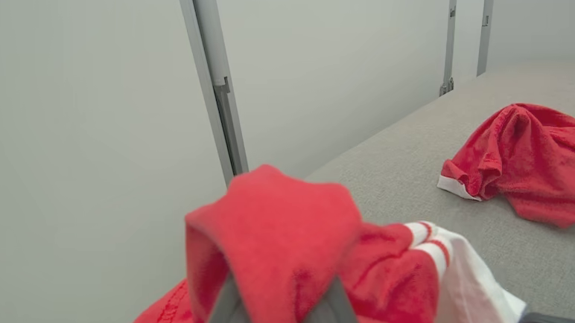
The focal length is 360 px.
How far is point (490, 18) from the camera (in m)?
1.300
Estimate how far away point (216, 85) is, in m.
0.755
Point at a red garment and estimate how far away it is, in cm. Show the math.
Pixel: (532, 157)
Edge pixels: (514, 209), (549, 108)
Span in pixels = √((549 − 514)² + (209 − 108)²) = 107 px
Actual span ≈ 13.7 cm
Distance from the camera = focal length × actual span / span in pixels = 360 × 13.7 / 107 = 46.1 cm
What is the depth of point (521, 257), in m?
0.399
